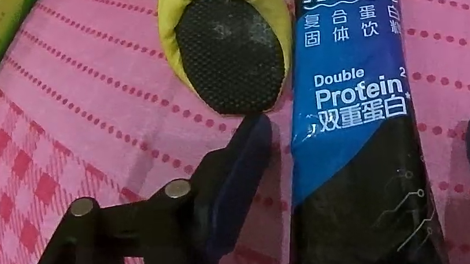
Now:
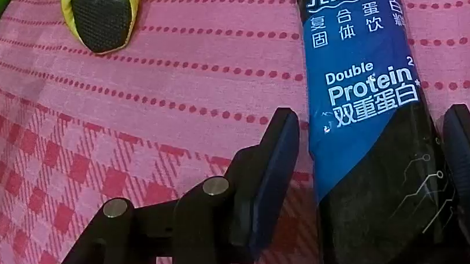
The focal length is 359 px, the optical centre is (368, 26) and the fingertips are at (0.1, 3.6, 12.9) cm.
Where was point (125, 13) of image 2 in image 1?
[271, 62]
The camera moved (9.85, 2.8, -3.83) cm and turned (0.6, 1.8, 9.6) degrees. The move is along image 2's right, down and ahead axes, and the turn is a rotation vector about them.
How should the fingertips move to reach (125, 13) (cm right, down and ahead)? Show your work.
Match in image 1: (271, 62)
Lens distortion: too large to triangulate
Depth ≈ 15.4 cm
Right of the camera ≈ -12.6 cm
Down from the camera ≈ -0.7 cm
From the fingertips = (right, down, depth) − fingertips = (-12.6, -0.7, 15.4) − (0.1, 3.6, 12.9) = (-12.7, -4.3, 2.5) cm
Is that point where the fingertips would close? no
